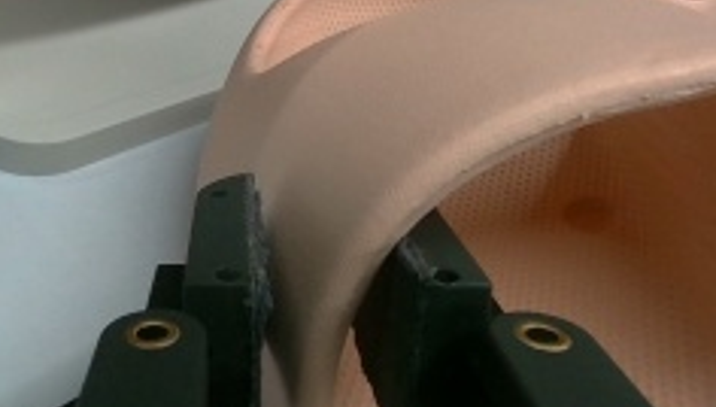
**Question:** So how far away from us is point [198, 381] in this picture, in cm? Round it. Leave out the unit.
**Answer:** 6

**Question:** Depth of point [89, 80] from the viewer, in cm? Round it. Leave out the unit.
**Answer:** 20

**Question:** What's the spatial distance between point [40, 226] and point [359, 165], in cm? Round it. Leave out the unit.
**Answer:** 11

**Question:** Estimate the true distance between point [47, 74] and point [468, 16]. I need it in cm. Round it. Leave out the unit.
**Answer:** 14

